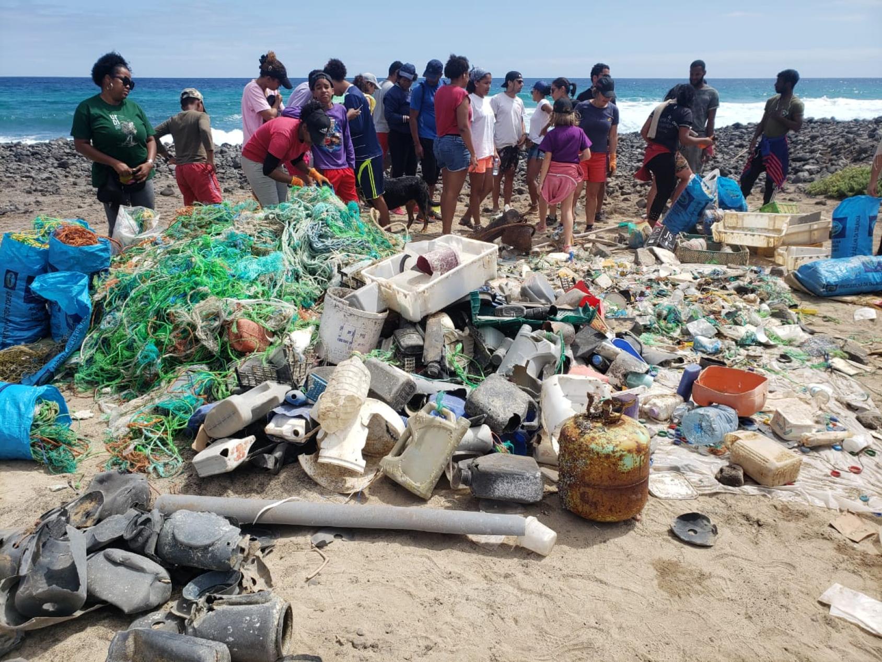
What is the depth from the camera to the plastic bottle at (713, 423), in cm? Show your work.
Opposite edges: (681, 425), (738, 425)
Physical size across the line of sight ≈ 34.3 cm
Size in pixels = 738 - 681 = 57 px
Focal length ≈ 590 px
Depth = focal length × physical size / size in pixels = 590 × 34.3 / 57 = 355.0 cm
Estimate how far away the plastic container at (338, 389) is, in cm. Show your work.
Opposite edges: (362, 361), (323, 431)
Physical size across the line of sight ≈ 41.7 cm
Size in pixels = √((362 - 323)² + (431 - 361)²) = 80 px
Depth = focal length × physical size / size in pixels = 590 × 41.7 / 80 = 307.5 cm
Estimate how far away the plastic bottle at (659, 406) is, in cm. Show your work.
Opposite edges: (640, 402), (683, 402)
Physical size across the line of sight ≈ 27.5 cm
Size in pixels = 683 - 640 = 43 px
Depth = focal length × physical size / size in pixels = 590 × 27.5 / 43 = 377.3 cm
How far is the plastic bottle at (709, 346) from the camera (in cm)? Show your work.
Opposite edges: (693, 343), (722, 347)
Physical size across the line of sight ≈ 23.8 cm
Size in pixels = √((722 - 693)² + (347 - 343)²) = 29 px
Depth = focal length × physical size / size in pixels = 590 × 23.8 / 29 = 484.2 cm
